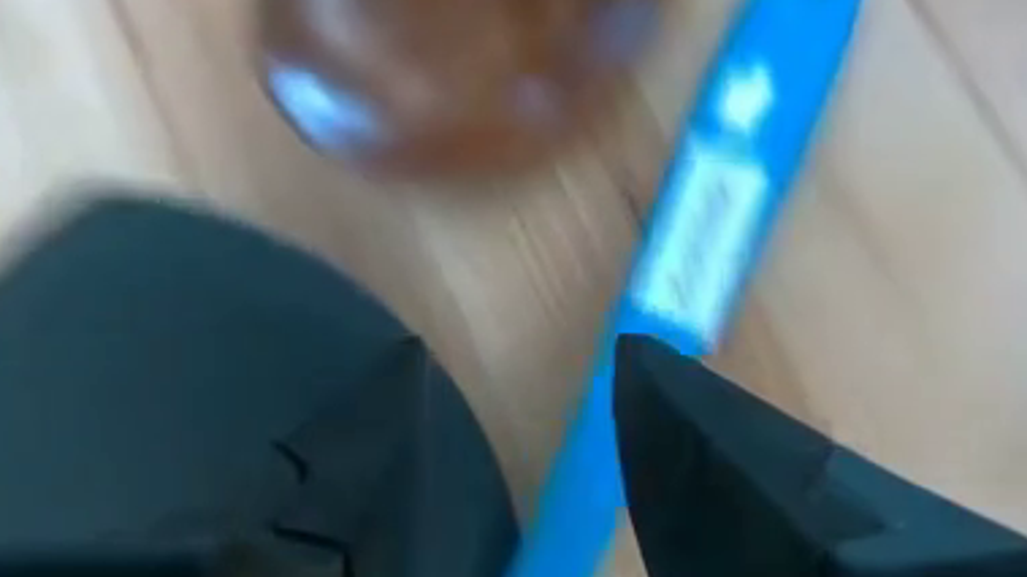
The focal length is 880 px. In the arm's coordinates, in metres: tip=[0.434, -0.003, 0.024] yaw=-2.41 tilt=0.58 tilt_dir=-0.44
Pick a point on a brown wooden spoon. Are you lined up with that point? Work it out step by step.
Brown wooden spoon: pixel (456, 12)
Where the gripper would land: (563, 376)
Gap right in the image ≈ -0.010 m
Gap up in the image ≈ 0.052 m
Image right, in the arm's axes = (cos(yaw), sin(yaw)) = (cos(-2.41), sin(-2.41)) = (-0.744, -0.668)
Image up, in the arm's axes = (-sin(yaw), cos(yaw)) = (0.668, -0.744)
Move = gap right * image right + gap up * image up = -0.010 * (-0.744, -0.668) + 0.052 * (0.668, -0.744) = (0.042, -0.032) m
Goal = tip + move = (0.434, -0.003) + (0.042, -0.032) = (0.476, -0.035) m
Length of the move = sqrt(0.042^2 + (-0.032)^2) = 0.053 m
Lined up (within 0.02 m)? 0.053 >= 0.02, so no
